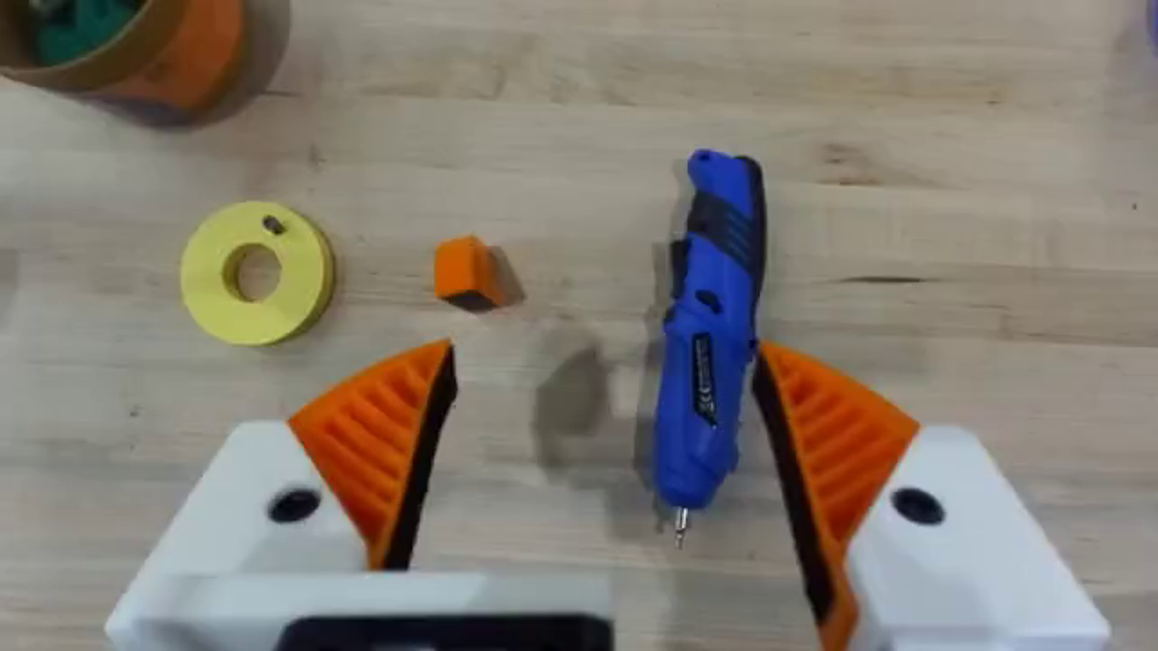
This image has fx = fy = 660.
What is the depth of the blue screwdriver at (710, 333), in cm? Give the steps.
True span ≈ 20.5 cm
Edges: (695, 508), (726, 155)
Apparent span = √((726 - 695)² + (508 - 155)²) = 354 px
Depth = focal length · true span / apparent span = 660 · 20.5 / 354 = 38.2 cm
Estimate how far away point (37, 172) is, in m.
0.433
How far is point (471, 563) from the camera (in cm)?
41.0
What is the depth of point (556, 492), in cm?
41.2
